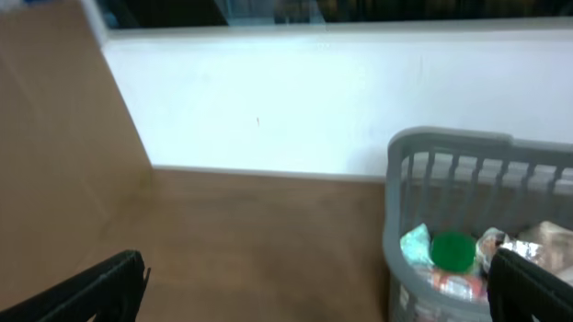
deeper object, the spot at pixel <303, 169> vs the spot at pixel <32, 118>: spot at pixel <303, 169>
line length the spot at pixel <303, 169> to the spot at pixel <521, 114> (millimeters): 508
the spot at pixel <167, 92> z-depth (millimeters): 732
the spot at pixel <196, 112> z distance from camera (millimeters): 757
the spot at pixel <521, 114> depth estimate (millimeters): 624
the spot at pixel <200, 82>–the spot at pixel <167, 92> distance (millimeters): 98
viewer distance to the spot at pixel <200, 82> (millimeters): 700
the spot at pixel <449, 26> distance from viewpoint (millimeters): 562
